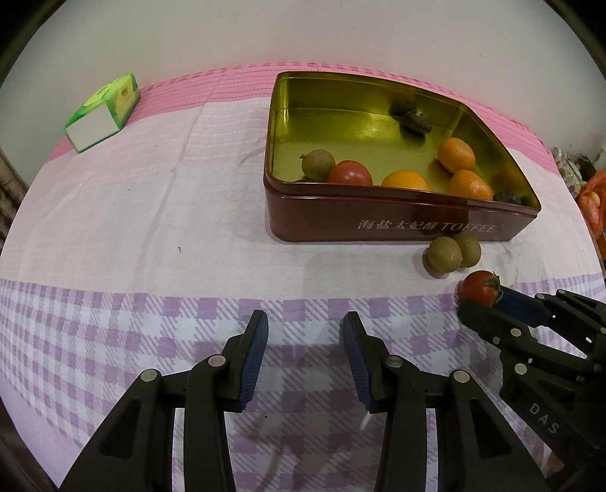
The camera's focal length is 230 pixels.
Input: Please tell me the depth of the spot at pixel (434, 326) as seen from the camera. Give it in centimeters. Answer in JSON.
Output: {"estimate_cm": 12.9}
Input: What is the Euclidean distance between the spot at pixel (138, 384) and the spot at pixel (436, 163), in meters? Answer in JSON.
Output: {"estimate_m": 0.281}
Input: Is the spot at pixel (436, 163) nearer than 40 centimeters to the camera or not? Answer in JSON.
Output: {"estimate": true}
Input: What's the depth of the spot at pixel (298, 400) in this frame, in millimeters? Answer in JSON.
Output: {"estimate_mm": 109}
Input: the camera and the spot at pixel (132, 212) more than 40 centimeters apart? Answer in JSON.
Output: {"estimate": false}
